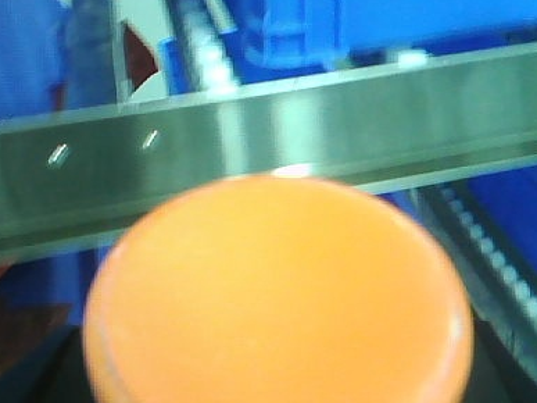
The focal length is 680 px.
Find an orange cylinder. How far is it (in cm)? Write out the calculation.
Pixel: (279, 327)
Edge pixels: (85, 355), (472, 355)
Apparent size = 472 − 85 = 387 px
Physical size ≈ 4.5 cm
Depth = focal length × physical size ÷ apparent size = 680 × 4.5 ÷ 387 = 7.9 cm
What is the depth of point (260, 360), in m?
0.076
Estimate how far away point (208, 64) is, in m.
0.562
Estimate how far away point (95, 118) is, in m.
0.406
